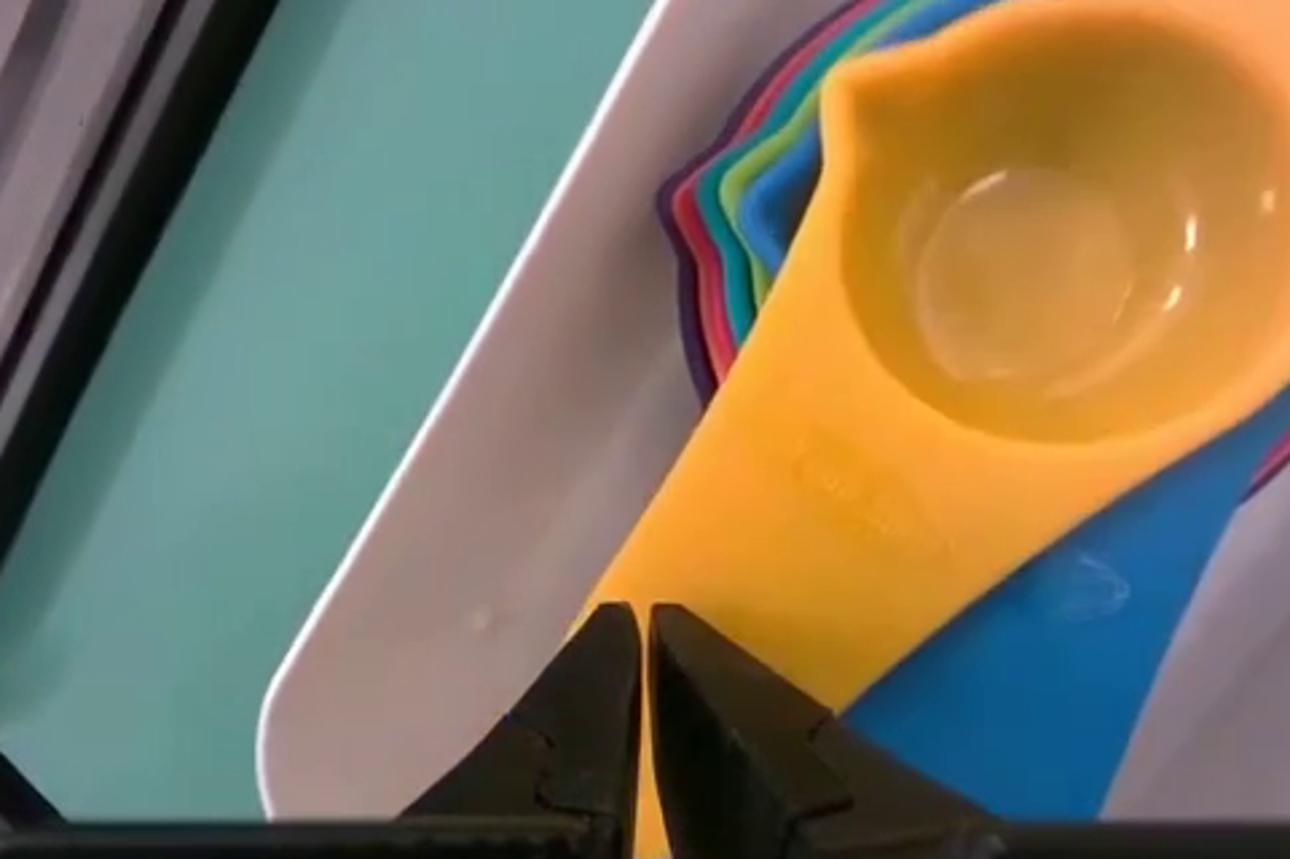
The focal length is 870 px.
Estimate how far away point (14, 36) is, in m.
1.32
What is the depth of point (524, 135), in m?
0.20
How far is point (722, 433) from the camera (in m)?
0.10
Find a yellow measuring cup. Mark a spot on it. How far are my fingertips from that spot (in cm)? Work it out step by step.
Where the fingertips would meet: pixel (643, 641), depth ~ 11.0 cm
Yellow measuring cup: pixel (1058, 293), depth ~ 10.1 cm
Ahead = object depth - fingertip depth = 10.1 - 11.0 = -0.9 cm
Right of the fingertips ~ 4.8 cm
Down from the fingertips ~ -4.2 cm
Straight-line distance = sqrt(ahead**2 + right**2 + down**2) = sqrt((-0.9)**2 + 4.8**2 + (-4.2)**2) = 6.4 cm
